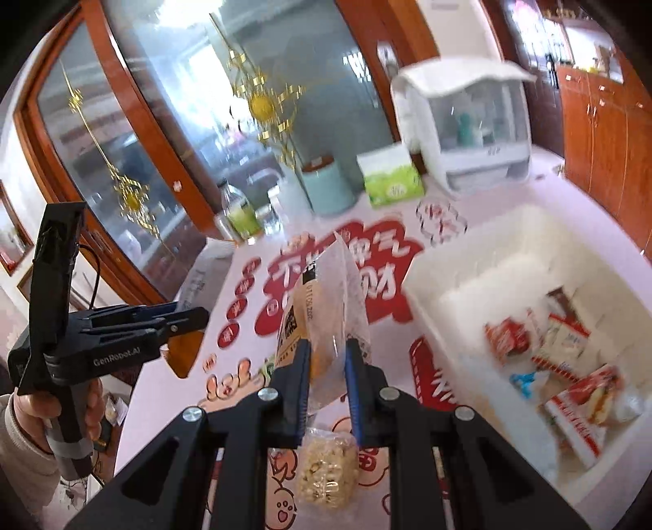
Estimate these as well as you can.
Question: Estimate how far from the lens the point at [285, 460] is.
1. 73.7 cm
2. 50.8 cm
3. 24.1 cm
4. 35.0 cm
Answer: 3

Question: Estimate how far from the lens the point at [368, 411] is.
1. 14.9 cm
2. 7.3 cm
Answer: 2

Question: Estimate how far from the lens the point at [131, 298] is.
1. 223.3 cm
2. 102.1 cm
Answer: 2

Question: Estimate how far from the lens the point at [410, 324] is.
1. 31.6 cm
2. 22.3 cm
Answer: 1

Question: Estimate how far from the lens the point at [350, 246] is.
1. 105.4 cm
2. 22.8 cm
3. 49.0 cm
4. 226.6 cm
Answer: 3

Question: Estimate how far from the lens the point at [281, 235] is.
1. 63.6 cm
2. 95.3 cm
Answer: 1

